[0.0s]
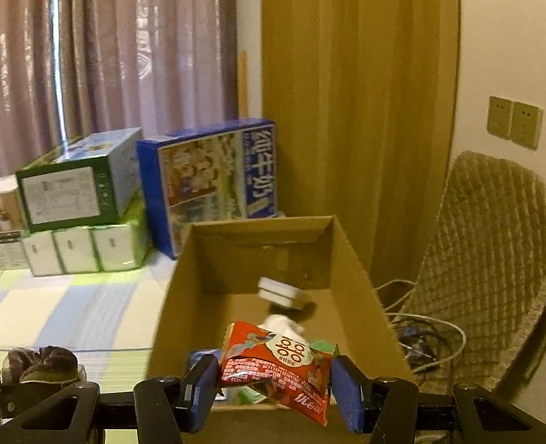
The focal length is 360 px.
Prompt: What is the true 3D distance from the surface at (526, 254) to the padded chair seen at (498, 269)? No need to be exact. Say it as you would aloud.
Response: Nine centimetres

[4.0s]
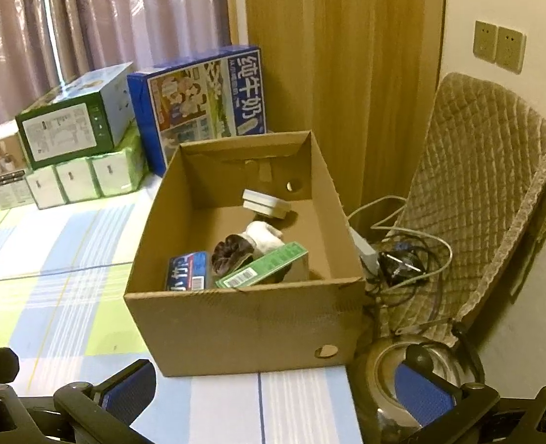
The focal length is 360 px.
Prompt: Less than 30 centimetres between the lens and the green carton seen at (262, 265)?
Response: Nope

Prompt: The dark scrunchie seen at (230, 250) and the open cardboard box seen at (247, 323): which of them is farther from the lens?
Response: The dark scrunchie

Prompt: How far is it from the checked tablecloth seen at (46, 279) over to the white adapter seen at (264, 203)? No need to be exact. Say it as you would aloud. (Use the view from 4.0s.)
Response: Thirty-eight centimetres

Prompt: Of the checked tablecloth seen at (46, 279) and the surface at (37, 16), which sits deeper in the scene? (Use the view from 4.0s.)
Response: The surface at (37, 16)

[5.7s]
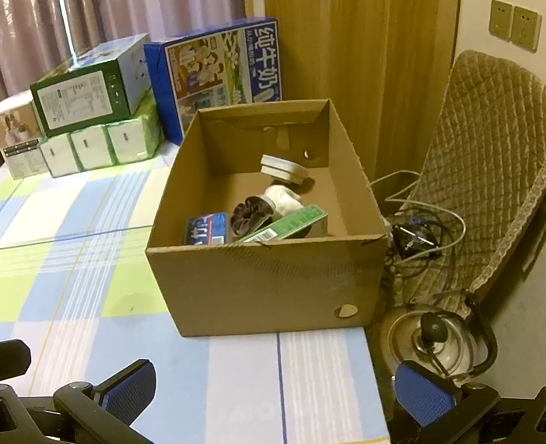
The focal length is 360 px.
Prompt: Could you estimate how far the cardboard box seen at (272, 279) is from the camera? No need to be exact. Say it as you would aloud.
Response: Thirty-three centimetres

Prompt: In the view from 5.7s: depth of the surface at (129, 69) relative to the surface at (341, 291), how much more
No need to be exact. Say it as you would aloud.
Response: Thirty-one centimetres

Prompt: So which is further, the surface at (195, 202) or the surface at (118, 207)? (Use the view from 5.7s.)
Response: The surface at (118, 207)

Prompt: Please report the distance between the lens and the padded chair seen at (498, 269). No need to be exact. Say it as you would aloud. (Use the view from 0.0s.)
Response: Sixty-five centimetres

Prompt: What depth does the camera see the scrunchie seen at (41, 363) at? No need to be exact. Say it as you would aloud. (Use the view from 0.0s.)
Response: Seventeen centimetres

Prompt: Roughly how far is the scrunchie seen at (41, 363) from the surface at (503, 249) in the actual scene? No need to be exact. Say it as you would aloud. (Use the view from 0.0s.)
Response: Seventy-six centimetres

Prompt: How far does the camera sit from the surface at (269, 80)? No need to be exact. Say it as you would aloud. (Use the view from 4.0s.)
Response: Eighty-five centimetres

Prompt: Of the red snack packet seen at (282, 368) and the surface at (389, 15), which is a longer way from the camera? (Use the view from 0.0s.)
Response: The surface at (389, 15)

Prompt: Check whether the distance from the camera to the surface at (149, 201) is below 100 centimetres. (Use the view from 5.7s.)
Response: Yep

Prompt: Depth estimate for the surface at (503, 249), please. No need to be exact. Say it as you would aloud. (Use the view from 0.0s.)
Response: Sixty-four centimetres

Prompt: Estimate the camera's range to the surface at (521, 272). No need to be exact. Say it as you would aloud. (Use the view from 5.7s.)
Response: Seventy centimetres

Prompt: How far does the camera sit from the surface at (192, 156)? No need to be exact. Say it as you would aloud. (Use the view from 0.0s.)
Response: Sixty-six centimetres

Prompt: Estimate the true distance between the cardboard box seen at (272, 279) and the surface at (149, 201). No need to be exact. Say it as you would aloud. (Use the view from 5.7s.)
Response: Thirty-six centimetres

